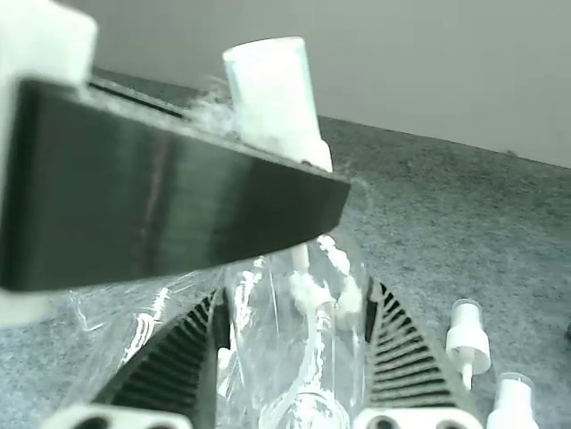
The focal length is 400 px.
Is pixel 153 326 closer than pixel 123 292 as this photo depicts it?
Yes

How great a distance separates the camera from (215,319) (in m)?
0.117

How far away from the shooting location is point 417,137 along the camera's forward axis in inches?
17.74

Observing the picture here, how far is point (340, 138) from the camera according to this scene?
45.1 centimetres

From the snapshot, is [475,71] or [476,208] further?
[475,71]

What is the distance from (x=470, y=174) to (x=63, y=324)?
35.7cm

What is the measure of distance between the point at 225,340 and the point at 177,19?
503 millimetres

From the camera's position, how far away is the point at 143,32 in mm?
550

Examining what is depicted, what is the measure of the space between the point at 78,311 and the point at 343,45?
360mm

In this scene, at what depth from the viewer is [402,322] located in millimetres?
105

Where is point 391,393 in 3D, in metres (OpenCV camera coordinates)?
(0.021, 0.039, 0.088)

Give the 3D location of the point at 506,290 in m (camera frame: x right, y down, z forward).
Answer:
(0.141, 0.051, 0.271)

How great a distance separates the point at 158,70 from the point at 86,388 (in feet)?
1.560

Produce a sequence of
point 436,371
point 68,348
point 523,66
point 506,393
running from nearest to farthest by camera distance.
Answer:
point 436,371 < point 506,393 < point 68,348 < point 523,66

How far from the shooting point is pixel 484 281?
0.277 metres

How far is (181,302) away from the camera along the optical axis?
26.2 cm

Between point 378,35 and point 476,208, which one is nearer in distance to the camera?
point 476,208

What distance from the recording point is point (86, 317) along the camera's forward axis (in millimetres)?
253

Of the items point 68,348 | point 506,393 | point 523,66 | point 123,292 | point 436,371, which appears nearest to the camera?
point 436,371

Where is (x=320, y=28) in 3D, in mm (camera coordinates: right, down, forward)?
(28, -203, 439)

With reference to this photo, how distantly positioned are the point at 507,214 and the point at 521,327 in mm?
121

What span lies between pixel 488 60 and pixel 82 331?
1.326 feet

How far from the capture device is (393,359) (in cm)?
9.6
